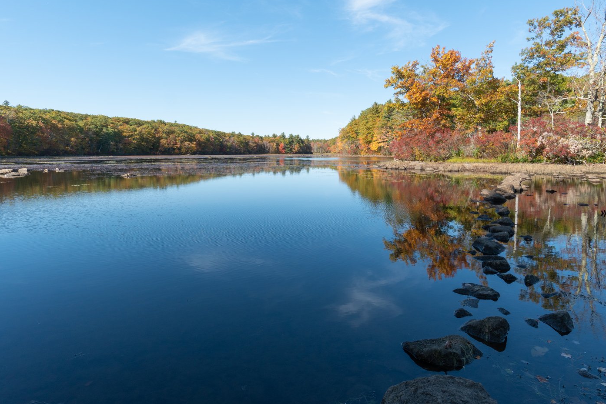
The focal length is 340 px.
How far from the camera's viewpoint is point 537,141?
28.1m

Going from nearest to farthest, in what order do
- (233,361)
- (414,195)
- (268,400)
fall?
(268,400), (233,361), (414,195)

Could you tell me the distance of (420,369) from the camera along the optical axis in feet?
14.8

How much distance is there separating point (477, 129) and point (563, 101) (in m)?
10.7

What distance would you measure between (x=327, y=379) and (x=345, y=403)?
470 mm

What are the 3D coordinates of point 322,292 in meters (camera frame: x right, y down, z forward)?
(0.45, 1.83, 7.08)

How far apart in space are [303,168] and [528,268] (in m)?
39.6

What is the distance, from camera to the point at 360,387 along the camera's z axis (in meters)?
4.25

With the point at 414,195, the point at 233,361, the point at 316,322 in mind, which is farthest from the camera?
the point at 414,195

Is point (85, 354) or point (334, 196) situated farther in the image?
point (334, 196)

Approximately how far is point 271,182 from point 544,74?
33.8 meters

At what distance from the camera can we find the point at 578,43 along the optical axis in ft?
105

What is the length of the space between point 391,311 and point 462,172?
95.5 feet

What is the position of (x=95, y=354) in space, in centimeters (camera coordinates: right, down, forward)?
(-290, 214, 534)

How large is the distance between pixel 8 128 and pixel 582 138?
93305 mm

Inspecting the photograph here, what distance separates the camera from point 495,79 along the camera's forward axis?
1476 inches

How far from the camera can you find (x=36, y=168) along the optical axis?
141 feet

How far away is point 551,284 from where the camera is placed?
22.1 ft

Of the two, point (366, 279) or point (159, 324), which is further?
point (366, 279)

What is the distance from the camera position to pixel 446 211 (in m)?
14.3

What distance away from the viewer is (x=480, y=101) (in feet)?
121

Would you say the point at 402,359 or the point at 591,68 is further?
the point at 591,68

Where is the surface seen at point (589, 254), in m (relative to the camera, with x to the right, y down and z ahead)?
(7.62, 1.39, 8.21)
